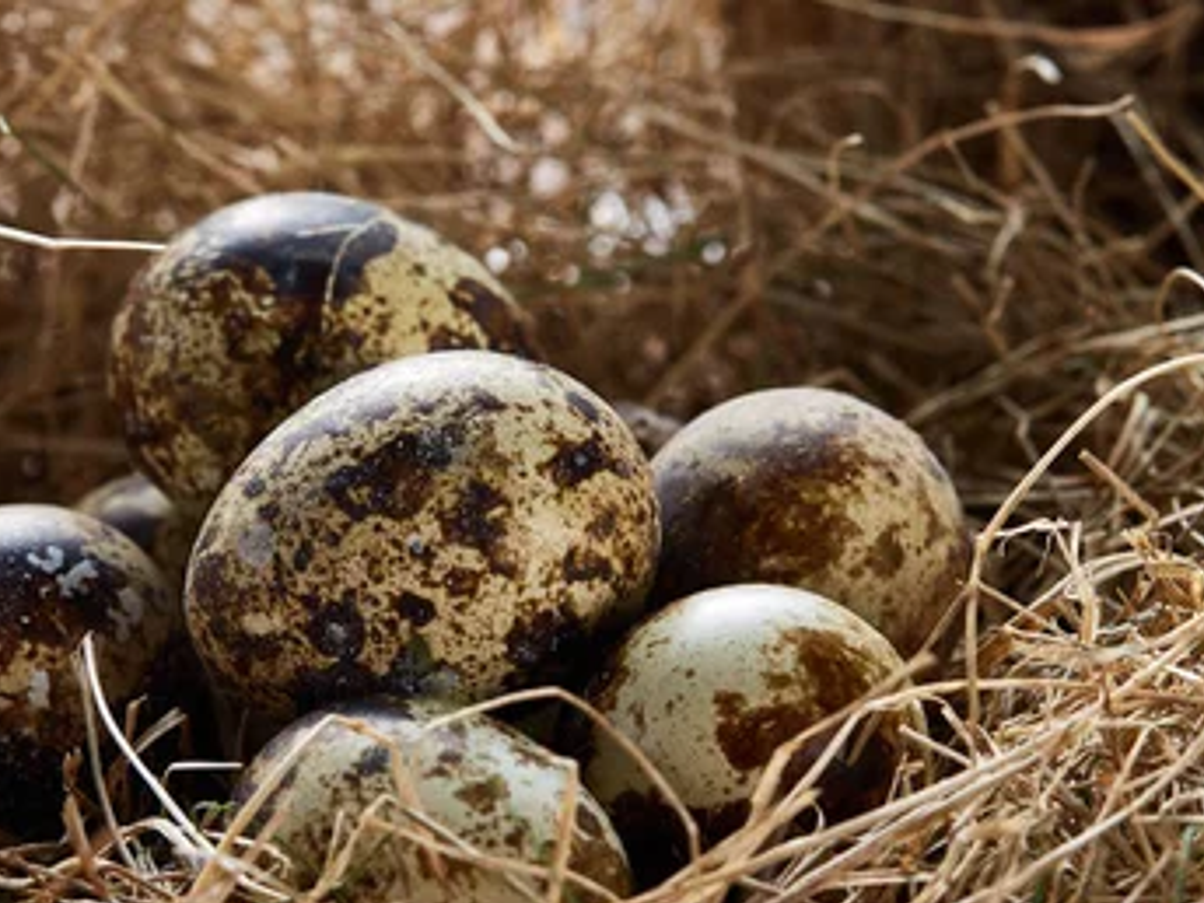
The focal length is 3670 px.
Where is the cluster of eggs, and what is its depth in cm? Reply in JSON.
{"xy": [421, 582], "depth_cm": 24.0}
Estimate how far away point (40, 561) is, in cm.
25.7
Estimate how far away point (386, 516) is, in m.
0.240
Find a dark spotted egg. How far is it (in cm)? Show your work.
Location: (425, 540)
Edge pixels: (187, 610), (645, 470)
Apparent size = √((645 − 187)² + (610 − 470)²) = 479 px
Actual size ≈ 3.2 cm
Depth = focal length × actual size ÷ apparent size = 3670 × 3.2 ÷ 479 = 24.5 cm
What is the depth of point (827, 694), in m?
0.241
